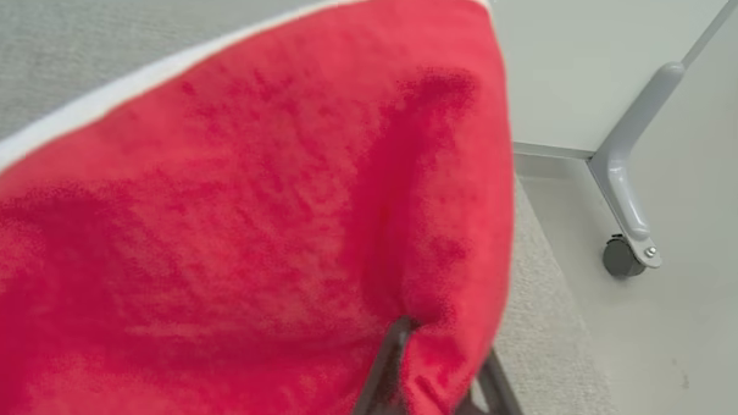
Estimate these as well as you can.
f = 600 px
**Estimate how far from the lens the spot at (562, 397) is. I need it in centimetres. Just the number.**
23.0

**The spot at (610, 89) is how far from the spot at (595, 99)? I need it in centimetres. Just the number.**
2.1

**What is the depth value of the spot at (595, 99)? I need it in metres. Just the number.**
0.792

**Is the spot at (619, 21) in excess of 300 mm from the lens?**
yep

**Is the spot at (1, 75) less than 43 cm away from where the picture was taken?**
yep

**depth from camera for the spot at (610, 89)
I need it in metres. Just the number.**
0.783

